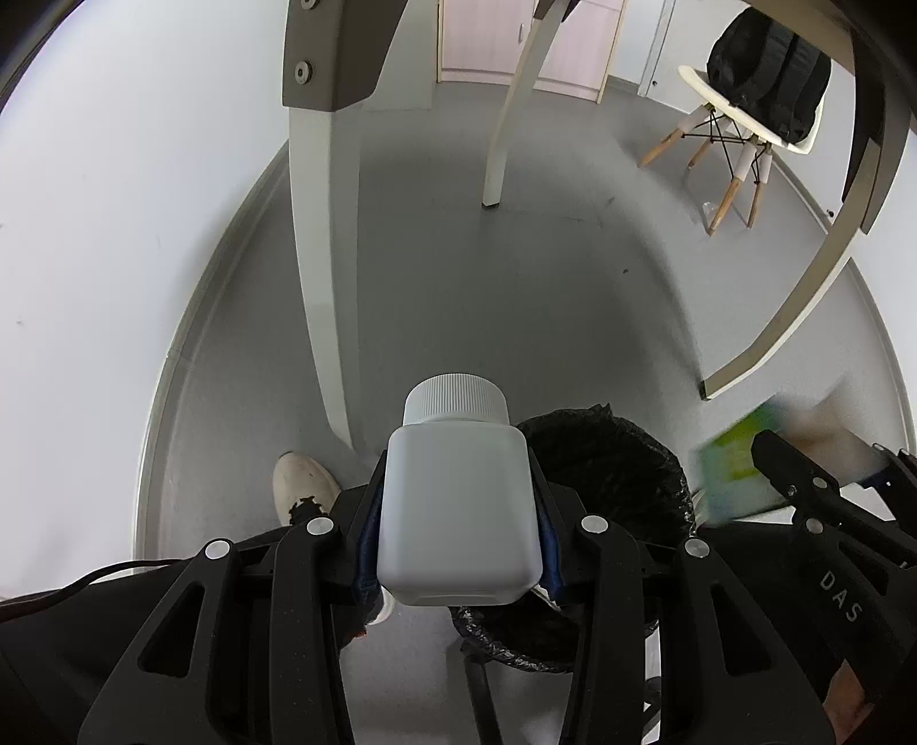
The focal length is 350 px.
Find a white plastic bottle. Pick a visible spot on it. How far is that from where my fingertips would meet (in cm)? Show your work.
Where the fingertips would meet: at (455, 467), depth ≈ 13.1 cm
White plastic bottle: at (459, 521), depth ≈ 7.5 cm
Forward = object depth - fingertip depth = 7.5 - 13.1 = -5.6 cm
Right of the fingertips ≈ 0.1 cm
Down from the fingertips ≈ -0.2 cm
Total distance = √(forward² + right² + down²) = √((-5.6)² + 0.1² + (-0.2)²) = 5.6 cm
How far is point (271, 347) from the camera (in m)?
0.618
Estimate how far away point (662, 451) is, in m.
0.302
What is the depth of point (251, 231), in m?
0.751
